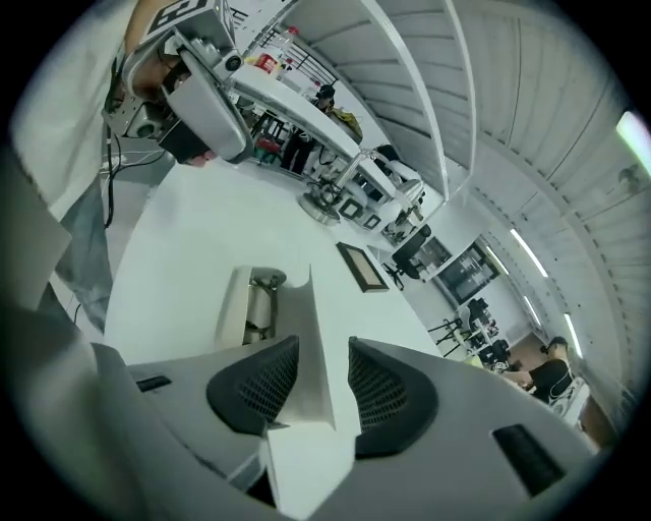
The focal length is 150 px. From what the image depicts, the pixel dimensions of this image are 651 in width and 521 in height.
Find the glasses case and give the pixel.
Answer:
(245, 304)

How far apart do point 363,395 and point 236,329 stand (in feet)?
0.373

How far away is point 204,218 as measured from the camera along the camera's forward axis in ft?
0.625

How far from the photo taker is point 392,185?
77.3cm

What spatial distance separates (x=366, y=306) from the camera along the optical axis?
28.6 centimetres

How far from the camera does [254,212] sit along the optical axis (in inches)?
11.09

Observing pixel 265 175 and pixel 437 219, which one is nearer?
pixel 265 175

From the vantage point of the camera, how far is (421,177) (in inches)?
52.00

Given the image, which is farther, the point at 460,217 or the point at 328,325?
the point at 460,217

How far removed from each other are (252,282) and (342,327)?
0.453ft

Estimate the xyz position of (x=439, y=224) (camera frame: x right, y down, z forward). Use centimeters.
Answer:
(315.2, -98.9, 363.8)

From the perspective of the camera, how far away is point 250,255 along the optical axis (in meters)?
0.202

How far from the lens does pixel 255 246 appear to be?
0.722 feet

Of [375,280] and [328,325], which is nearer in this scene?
[328,325]

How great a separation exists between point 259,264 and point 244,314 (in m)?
0.087

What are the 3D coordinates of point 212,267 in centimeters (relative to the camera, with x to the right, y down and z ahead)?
(-13.1, 0.8, 15.3)

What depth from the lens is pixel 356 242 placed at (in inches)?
20.26

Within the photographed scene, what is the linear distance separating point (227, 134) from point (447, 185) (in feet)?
5.286
